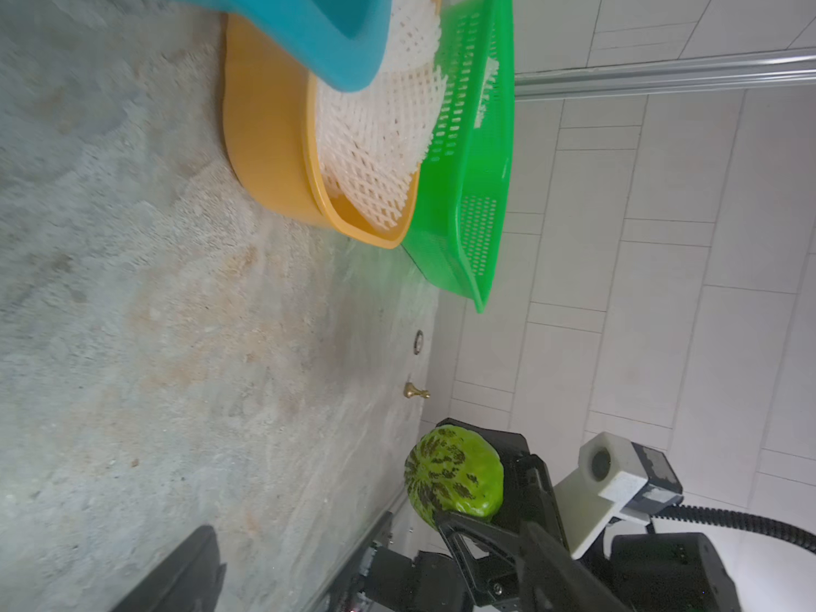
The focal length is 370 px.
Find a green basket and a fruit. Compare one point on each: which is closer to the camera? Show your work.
Green basket: at (450, 223), depth ~ 32.2 cm
Fruit: at (454, 469), depth ~ 26.0 cm
Depths: 26.0 < 32.2
Answer: fruit
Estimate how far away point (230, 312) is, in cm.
22.2
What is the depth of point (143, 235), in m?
0.166
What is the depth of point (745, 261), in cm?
58.5
